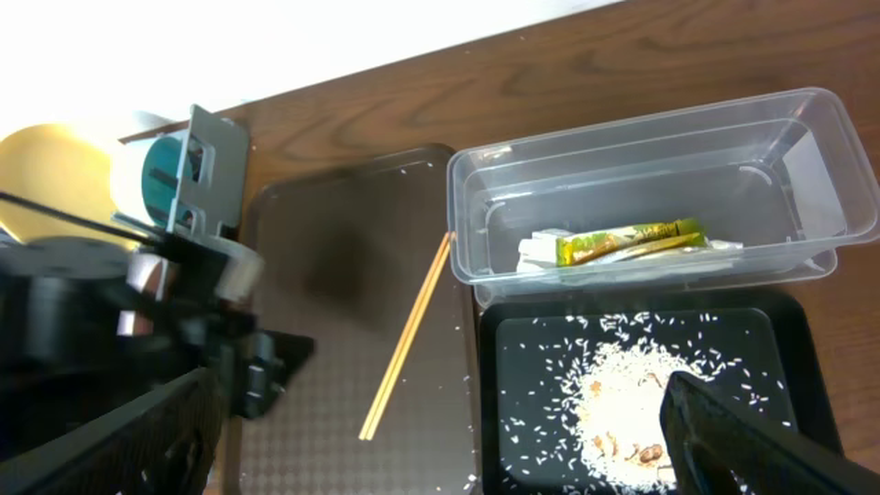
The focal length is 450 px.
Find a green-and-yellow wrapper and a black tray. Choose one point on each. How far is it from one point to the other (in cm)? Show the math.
Green-and-yellow wrapper: at (582, 248), depth ~ 42.8 cm
Black tray: at (765, 311), depth ~ 39.2 cm
Offset in the image plane ~ 16.2 cm
Depth offset = 42.8 - 39.2 = 3.6 cm
Straight-line distance = sqrt(offset in the image plane**2 + depth offset**2) = sqrt(16.2**2 + 3.6**2) = 16.6 cm
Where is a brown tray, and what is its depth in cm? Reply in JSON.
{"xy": [347, 227], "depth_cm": 56.0}
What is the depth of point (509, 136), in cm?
53.5
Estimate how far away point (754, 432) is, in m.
0.07
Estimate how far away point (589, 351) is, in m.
0.43
